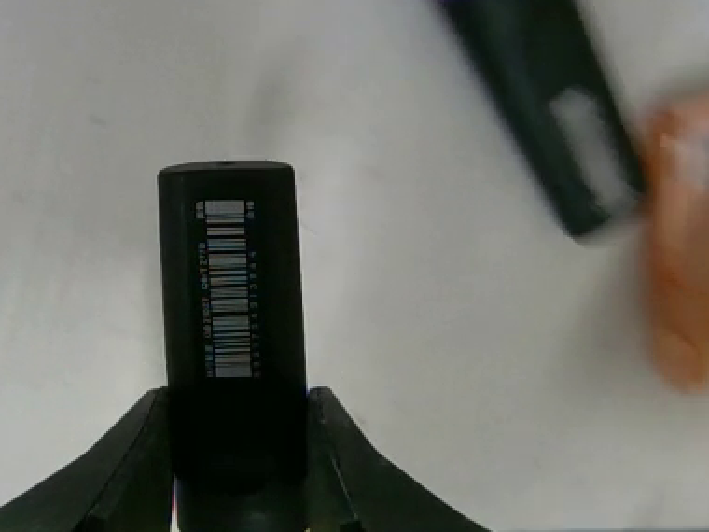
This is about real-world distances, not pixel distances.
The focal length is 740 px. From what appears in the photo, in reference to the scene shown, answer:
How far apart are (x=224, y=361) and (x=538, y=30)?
0.322 feet

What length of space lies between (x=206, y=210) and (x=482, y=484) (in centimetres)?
14.7

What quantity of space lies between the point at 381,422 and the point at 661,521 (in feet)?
0.37

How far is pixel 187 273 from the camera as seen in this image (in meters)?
0.13

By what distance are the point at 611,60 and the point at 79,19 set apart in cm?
12.4

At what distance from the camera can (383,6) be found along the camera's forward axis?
16.8 cm

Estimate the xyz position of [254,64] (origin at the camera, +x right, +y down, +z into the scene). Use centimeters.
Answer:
(-2.2, -4.5, 16.6)

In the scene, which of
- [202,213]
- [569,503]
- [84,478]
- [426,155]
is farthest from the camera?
[569,503]

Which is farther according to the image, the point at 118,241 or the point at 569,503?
the point at 569,503

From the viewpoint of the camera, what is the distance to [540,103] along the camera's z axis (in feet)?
0.57

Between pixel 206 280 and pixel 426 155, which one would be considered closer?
pixel 206 280

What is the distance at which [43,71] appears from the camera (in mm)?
154

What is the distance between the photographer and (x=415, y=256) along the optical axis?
0.19 m

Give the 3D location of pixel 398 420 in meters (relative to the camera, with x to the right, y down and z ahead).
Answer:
(0.012, 0.045, 0.213)

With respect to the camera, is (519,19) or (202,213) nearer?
(202,213)

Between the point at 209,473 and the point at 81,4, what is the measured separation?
3.94 inches

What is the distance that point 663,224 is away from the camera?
19.8 centimetres

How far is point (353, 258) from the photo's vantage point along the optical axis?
190 millimetres

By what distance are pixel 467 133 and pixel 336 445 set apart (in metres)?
0.10

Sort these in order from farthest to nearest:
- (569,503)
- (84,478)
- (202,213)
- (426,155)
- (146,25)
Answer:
(569,503) → (426,155) → (146,25) → (202,213) → (84,478)

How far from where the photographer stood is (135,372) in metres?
0.19

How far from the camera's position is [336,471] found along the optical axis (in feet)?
0.32

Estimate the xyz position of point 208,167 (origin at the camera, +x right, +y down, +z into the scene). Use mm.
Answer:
(-25, -17, 125)
